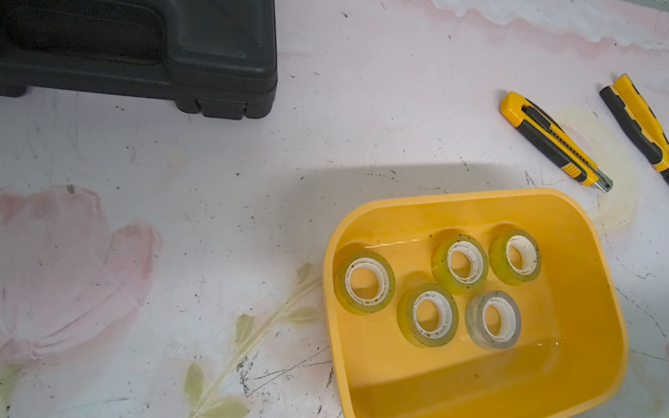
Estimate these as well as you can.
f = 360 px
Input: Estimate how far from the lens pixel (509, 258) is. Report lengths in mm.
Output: Around 323 mm
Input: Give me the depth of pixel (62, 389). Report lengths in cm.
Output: Around 23.2 cm
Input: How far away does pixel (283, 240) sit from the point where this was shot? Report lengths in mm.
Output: Around 291 mm
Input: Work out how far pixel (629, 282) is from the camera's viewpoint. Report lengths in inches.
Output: Around 14.0 in
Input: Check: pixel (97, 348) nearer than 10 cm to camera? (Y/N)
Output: N
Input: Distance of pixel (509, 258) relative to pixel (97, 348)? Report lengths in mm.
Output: Around 329 mm
